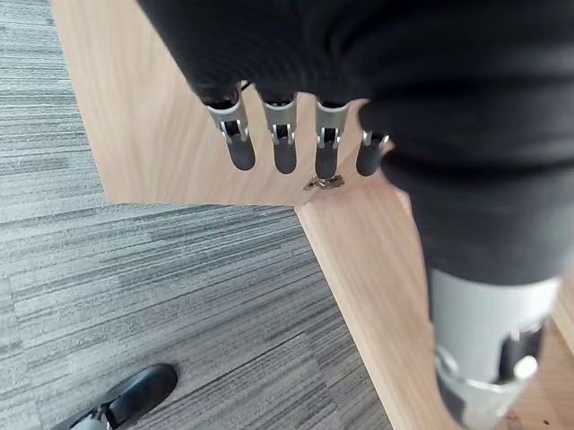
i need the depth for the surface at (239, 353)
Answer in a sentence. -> The distance from the camera to the surface at (239, 353) is 49.9cm.
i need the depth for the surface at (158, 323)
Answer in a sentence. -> The distance from the camera to the surface at (158, 323) is 46.4cm.
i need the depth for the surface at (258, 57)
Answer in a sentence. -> The distance from the camera to the surface at (258, 57) is 7.1cm.
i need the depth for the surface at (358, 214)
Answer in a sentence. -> The distance from the camera to the surface at (358, 214) is 63.4cm.
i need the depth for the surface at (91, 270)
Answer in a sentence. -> The distance from the camera to the surface at (91, 270) is 45.6cm.
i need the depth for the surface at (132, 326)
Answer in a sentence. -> The distance from the camera to the surface at (132, 326) is 45.0cm.
